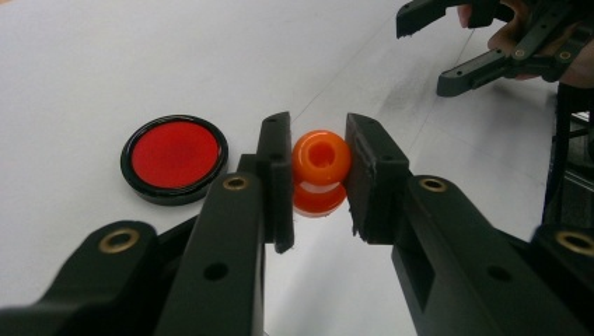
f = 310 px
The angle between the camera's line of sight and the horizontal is 55 deg.
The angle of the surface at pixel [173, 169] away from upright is 90 deg.
